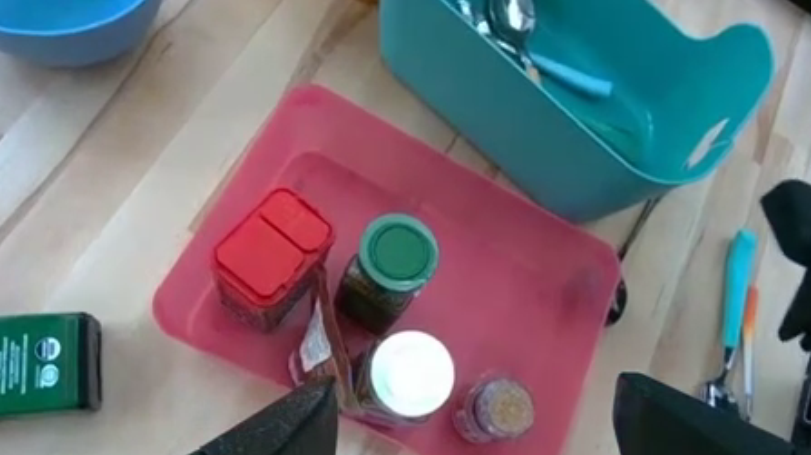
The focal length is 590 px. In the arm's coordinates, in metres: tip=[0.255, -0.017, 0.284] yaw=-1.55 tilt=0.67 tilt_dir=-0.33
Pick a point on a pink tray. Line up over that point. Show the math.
Pink tray: at (512, 305)
Going straight down, the gripper lands at: (325, 442)
Gap right in the image ≈ 0.136 m
Gap up in the image ≈ 0.103 m
Image right, in the arm's axes = (cos(yaw), sin(yaw)) = (cos(-1.55), sin(-1.55)) = (0.021, -1.000)
Image up, in the arm's axes = (-sin(yaw), cos(yaw)) = (1.000, 0.021)
Move = gap right × image right + gap up × image up = 0.136 × (0.021, -1.000) + 0.103 × (1.000, 0.021) = (0.106, -0.134) m
Target = tip + move = (0.255, -0.017) + (0.106, -0.134) = (0.361, -0.151) m
Distance to move = √(0.106² + (-0.134)²) = 0.171 m
Already lined up (within 0.02 m)? 0.171 ≥ 0.02, so no
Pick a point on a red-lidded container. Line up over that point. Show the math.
Red-lidded container: at (269, 254)
Going straight down, the gripper lands at: (325, 442)
Gap right in the image ≈ -0.044 m
Gap up in the image ≈ 0.099 m
Image right, in the arm's axes = (cos(yaw), sin(yaw)) = (cos(-1.55), sin(-1.55)) = (0.021, -1.000)
Image up, in the arm's axes = (-sin(yaw), cos(yaw)) = (1.000, 0.021)
Move = gap right × image right + gap up × image up = -0.044 × (0.021, -1.000) + 0.099 × (1.000, 0.021) = (0.098, 0.046) m
Target = tip + move = (0.255, -0.017) + (0.098, 0.046) = (0.353, 0.029) m
Distance to move = √(0.098² + 0.046²) = 0.108 m
Already lined up (within 0.02 m)? 0.108 ≥ 0.02, so no
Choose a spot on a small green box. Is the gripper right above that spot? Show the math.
Small green box: at (4, 365)
Going straight down, the gripper lands at: (325, 442)
Gap right in the image ≈ -0.183 m
Gap up in the image ≈ 0.039 m
Image right, in the arm's axes = (cos(yaw), sin(yaw)) = (cos(-1.55), sin(-1.55)) = (0.021, -1.000)
Image up, in the arm's axes = (-sin(yaw), cos(yaw)) = (1.000, 0.021)
Move = gap right × image right + gap up × image up = -0.183 × (0.021, -1.000) + 0.039 × (1.000, 0.021) = (0.035, 0.184) m
Target = tip + move = (0.255, -0.017) + (0.035, 0.184) = (0.290, 0.167) m
Distance to move = √(0.035² + 0.184²) = 0.187 m
Lined up (within 0.02 m)? 0.187 ≥ 0.02, so no
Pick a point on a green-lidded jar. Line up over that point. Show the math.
Green-lidded jar: at (390, 271)
Going straight down, the gripper lands at: (325, 442)
Gap right in the image ≈ 0.020 m
Gap up in the image ≈ 0.087 m
Image right, in the arm's axes = (cos(yaw), sin(yaw)) = (cos(-1.55), sin(-1.55)) = (0.021, -1.000)
Image up, in the arm's axes = (-sin(yaw), cos(yaw)) = (1.000, 0.021)
Move = gap right × image right + gap up × image up = 0.020 × (0.021, -1.000) + 0.087 × (1.000, 0.021) = (0.087, -0.018) m
Target = tip + move = (0.255, -0.017) + (0.087, -0.018) = (0.342, -0.035) m
Distance to move = √(0.087² + (-0.018)²) = 0.089 m
Already lined up (within 0.02 m)? 0.089 ≥ 0.02, so no
